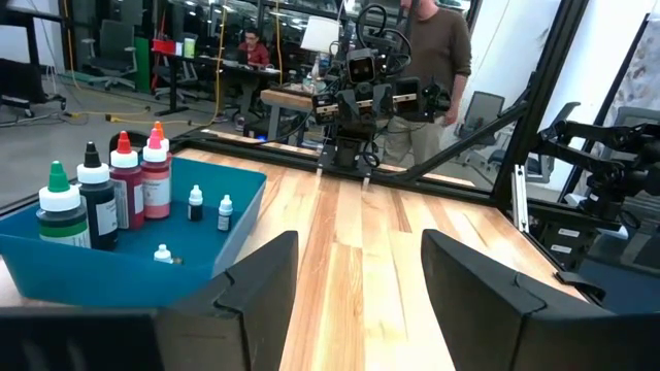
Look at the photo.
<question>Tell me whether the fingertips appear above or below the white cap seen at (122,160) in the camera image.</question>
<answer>below</answer>
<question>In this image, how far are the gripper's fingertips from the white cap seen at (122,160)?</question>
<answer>38 centimetres</answer>
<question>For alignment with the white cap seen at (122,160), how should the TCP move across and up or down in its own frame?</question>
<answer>left by 26 centimetres; down by 4 centimetres</answer>
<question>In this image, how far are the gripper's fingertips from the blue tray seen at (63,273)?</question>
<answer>30 centimetres</answer>
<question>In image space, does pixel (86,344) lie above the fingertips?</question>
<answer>no</answer>
